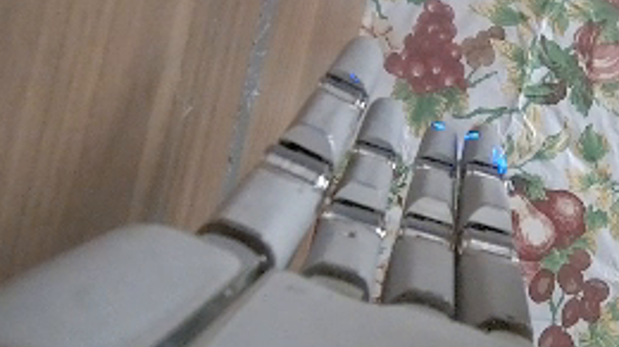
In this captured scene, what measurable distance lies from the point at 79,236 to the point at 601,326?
0.504 m

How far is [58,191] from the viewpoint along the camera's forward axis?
18.4 centimetres

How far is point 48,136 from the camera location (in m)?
0.175

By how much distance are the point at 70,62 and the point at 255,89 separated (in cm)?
14.4

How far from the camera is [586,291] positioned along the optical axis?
0.512 metres

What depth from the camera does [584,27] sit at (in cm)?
49.3

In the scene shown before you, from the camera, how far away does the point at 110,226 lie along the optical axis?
0.215m

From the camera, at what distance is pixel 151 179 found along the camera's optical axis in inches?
9.16

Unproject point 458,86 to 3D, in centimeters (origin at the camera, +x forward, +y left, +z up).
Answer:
(53.0, -14.9, 8.3)

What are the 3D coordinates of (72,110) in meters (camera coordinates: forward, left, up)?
(0.180, 0.061, 0.016)

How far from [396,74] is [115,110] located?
0.381 meters

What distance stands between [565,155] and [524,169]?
0.045m

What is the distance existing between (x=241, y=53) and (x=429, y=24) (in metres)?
0.302

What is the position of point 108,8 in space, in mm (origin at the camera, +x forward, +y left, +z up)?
(183, 53, 44)

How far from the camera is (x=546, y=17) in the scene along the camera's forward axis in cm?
50.2

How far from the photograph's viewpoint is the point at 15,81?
0.159 m

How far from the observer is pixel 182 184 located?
0.851ft
